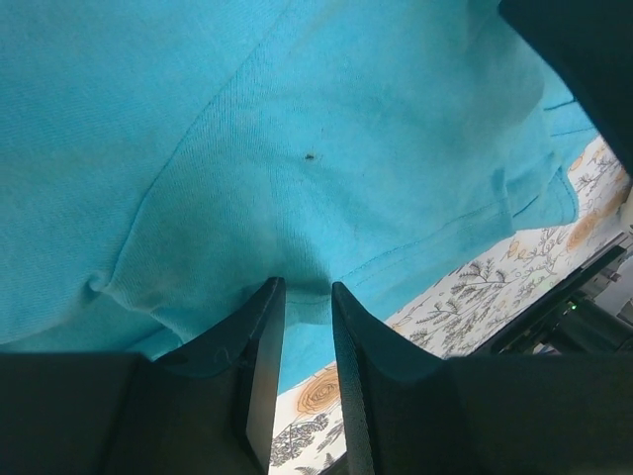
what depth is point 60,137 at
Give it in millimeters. 79 mm
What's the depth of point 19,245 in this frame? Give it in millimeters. 85 mm
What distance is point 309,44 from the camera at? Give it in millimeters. 100 mm
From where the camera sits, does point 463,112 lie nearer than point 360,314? Nope
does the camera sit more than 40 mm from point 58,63 Yep
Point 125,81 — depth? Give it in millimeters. 80 mm
